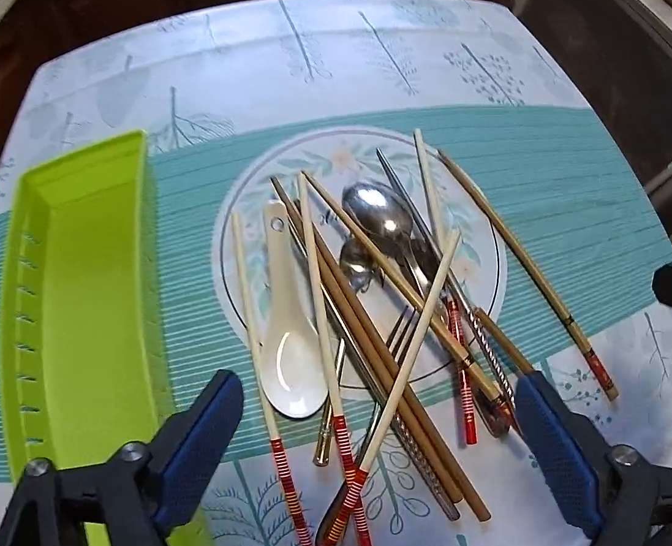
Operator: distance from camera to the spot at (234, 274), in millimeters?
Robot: Depth: 240 millimeters.
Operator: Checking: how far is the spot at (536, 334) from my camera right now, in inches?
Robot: Close to 9.3 inches.
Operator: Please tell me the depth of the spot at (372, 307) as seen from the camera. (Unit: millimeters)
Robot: I'd say 237 millimeters.
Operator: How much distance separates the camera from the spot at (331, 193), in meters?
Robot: That's 0.267 meters.
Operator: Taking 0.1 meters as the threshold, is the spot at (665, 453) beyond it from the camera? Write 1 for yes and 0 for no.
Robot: 1
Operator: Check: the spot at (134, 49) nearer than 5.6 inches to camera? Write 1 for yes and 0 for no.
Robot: 0
